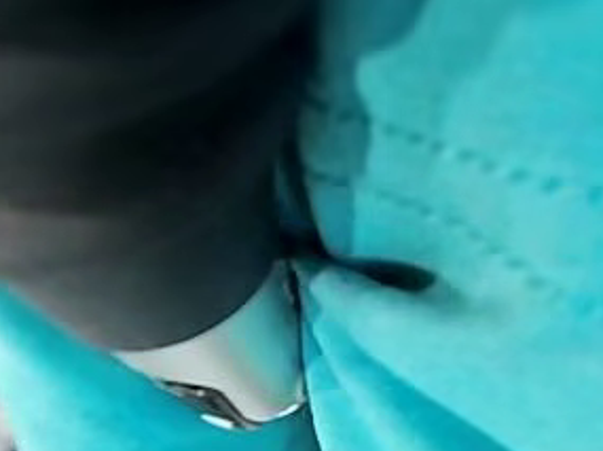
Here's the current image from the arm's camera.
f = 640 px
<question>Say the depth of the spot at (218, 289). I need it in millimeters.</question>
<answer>80 mm</answer>
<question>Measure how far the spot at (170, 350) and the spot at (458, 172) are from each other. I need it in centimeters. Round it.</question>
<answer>5 cm</answer>
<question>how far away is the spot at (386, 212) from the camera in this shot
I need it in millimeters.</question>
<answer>71 mm</answer>
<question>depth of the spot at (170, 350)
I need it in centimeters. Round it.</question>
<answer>9 cm</answer>
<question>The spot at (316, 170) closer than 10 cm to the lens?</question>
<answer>Yes</answer>
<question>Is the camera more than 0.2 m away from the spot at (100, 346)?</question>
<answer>No</answer>
